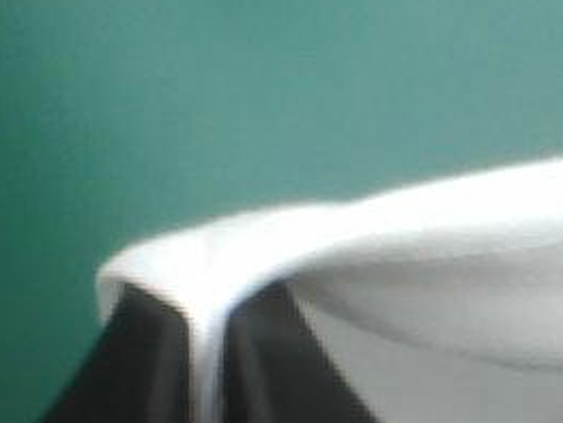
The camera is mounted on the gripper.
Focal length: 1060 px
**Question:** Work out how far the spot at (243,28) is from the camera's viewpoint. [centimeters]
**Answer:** The spot at (243,28) sits about 54 cm away.

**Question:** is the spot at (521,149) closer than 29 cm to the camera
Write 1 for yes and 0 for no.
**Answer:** 0

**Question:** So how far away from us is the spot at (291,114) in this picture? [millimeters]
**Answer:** It's roughly 513 mm from the lens.

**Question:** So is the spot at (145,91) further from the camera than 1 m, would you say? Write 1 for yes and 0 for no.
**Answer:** 0

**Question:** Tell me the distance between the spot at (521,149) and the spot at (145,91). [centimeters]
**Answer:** approx 18 cm

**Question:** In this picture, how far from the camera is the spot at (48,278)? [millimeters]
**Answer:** Around 482 mm.

